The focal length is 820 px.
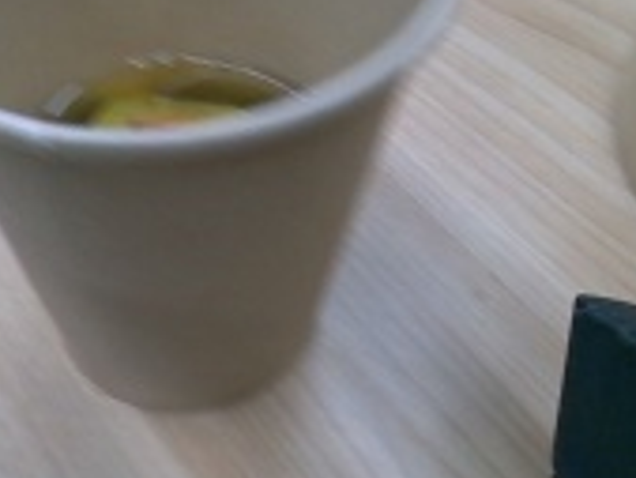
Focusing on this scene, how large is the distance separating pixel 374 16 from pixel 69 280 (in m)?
0.06

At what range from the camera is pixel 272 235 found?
0.11m

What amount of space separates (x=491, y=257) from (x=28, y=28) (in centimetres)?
10.4

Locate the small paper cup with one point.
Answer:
[167, 118]

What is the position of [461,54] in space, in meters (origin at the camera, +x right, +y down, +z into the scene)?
(0.035, -0.046, 0.218)

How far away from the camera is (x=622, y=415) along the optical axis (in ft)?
0.27

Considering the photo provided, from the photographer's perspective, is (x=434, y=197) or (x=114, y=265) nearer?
(x=114, y=265)

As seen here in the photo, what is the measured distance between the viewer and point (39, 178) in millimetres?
89

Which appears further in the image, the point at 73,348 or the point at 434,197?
the point at 434,197

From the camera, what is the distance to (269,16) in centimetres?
14.2

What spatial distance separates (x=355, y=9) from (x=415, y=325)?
0.07 meters

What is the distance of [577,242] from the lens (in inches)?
7.25

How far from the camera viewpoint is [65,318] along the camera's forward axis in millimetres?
130

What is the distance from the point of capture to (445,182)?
191mm

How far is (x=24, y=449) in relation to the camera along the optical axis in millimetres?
143

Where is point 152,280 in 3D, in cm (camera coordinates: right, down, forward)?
(-2.2, 0.6, 10.8)

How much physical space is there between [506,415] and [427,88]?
0.286 ft

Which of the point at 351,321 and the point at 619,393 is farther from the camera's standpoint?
the point at 351,321
